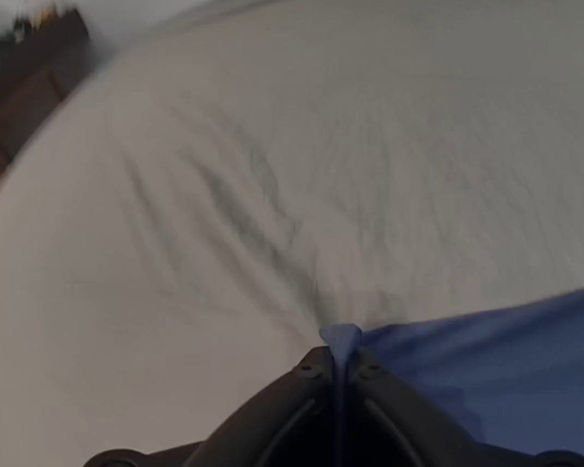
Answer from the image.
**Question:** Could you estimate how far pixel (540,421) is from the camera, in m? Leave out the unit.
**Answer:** 0.090

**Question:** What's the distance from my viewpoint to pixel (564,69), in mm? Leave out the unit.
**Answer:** 191

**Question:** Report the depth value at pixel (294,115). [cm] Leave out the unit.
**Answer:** 24.4

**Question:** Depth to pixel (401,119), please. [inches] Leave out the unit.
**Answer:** 8.1

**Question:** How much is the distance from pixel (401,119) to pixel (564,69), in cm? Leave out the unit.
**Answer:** 20.0

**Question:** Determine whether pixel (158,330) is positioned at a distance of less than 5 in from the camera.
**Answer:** No.

